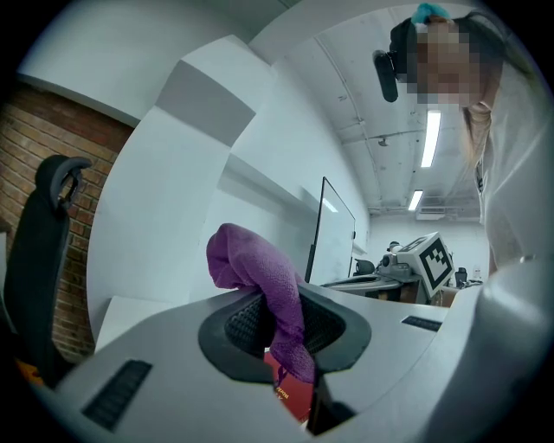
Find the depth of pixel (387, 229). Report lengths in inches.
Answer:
~157.0in
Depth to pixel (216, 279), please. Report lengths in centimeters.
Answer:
~11.7cm
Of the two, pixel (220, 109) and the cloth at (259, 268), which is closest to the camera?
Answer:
the cloth at (259, 268)
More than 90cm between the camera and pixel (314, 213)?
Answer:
yes
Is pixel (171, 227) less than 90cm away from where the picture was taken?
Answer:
yes
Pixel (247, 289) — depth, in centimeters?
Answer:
~9.1cm
